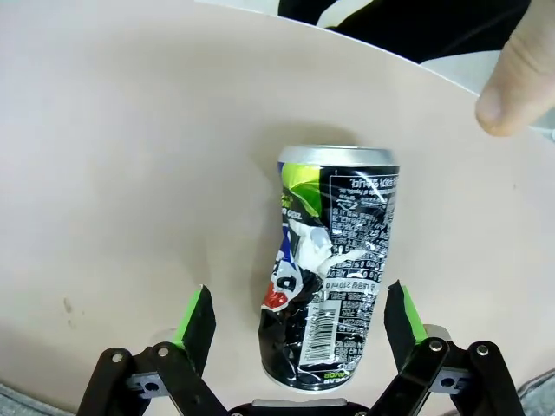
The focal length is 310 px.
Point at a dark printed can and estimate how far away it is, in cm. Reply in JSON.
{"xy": [338, 197], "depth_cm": 11.2}
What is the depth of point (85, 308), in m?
0.15
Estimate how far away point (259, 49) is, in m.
0.13
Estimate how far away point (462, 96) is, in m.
0.16
